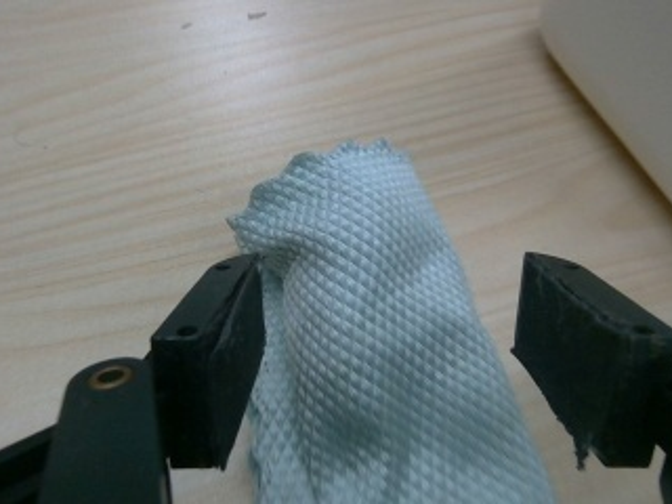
- Pixel [181, 355] or pixel [213, 38], farther from camera?
- Pixel [213, 38].
- Camera distance of pixel [448, 137]?
- 7.1in.
- From the camera's point of view, which is nearer: pixel [610, 227] or pixel [473, 311]?
- Pixel [473, 311].
